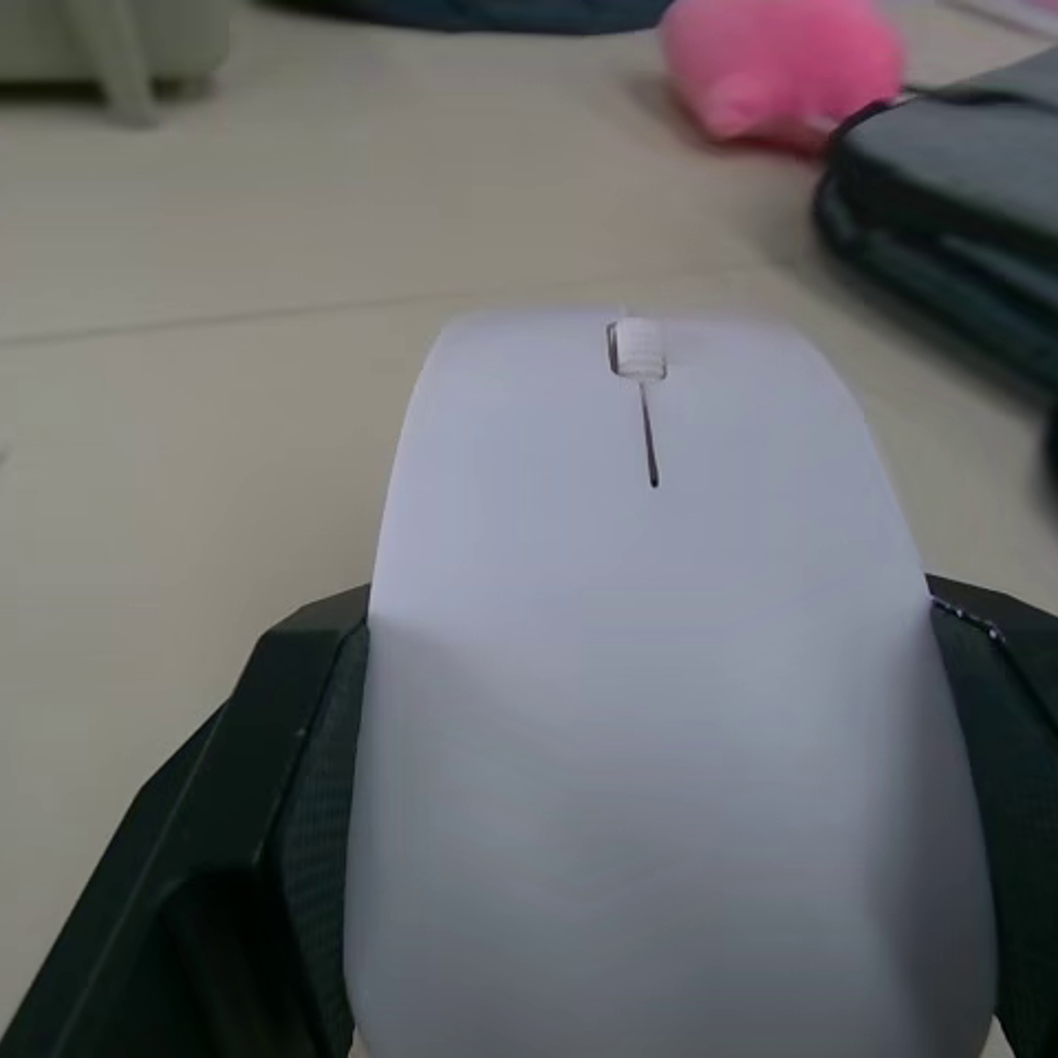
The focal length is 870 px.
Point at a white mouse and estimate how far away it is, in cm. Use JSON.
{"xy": [666, 816], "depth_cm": 7.2}
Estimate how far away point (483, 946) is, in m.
0.069
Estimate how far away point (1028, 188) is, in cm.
23.2
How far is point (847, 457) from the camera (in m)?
0.100
